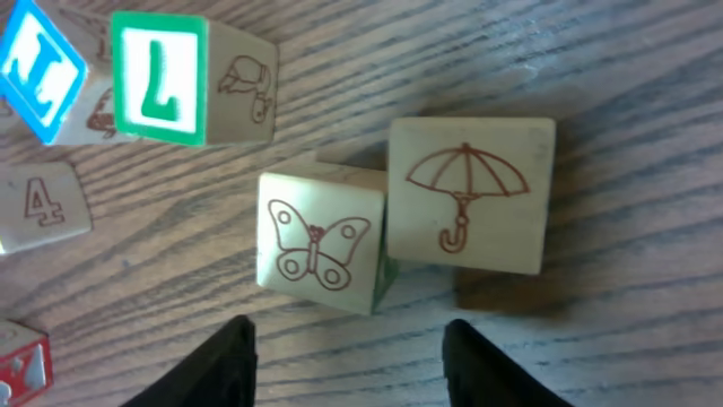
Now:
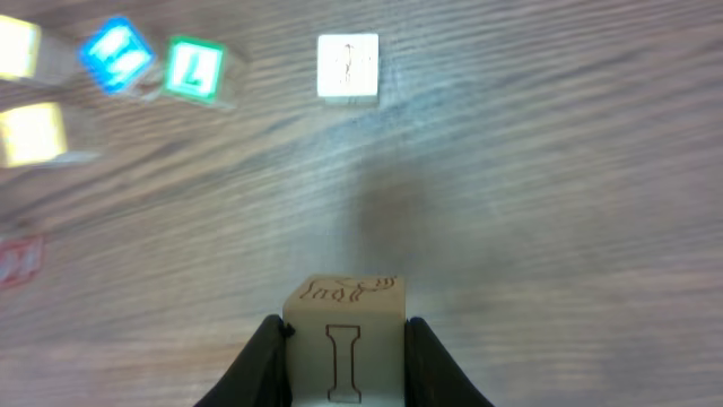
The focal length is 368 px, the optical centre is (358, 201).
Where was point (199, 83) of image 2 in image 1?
[175, 113]
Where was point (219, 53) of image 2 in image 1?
[197, 40]
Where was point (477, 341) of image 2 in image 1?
out of view
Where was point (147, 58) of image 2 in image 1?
[76, 73]
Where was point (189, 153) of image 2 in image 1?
[204, 221]
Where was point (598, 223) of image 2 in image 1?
out of view
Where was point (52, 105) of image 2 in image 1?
out of view
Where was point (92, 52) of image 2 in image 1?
[0, 74]
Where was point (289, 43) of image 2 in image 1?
out of view
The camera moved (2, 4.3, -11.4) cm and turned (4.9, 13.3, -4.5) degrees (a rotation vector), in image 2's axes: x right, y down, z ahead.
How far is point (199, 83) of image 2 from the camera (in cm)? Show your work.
In image 1: (175, 113)
Lens distortion: small
Corrected for the turn = (175, 113) rotated by (-4.9, -13.3, 4.5) degrees = (65, 115)
Shift in x = 65 - 199 = -134 px
Pixels from centre = 65 - 358 = -293 px
Depth = (focal length * move right - pixels from centre * move ahead) / shift = (368 * 2 - (-293) * (-11.4)) / (-134) = (736 - 3340.2) / (-134) = -2604.2 / (-134) = 19.4 cm
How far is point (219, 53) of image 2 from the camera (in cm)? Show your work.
In image 1: (197, 40)
Lens distortion: small
Corrected for the turn = (197, 40) rotated by (-4.9, -13.3, 4.5) degrees = (105, 41)
Shift in x = 105 - 219 = -114 px
Pixels from centre = 105 - 358 = -253 px
Depth = (focal length * move right - pixels from centre * move ahead) / shift = (368 * 2 - (-253) * (-11.4)) / (-114) = (736 - 2884.2) / (-114) = -2148.2 / (-114) = 18.8 cm
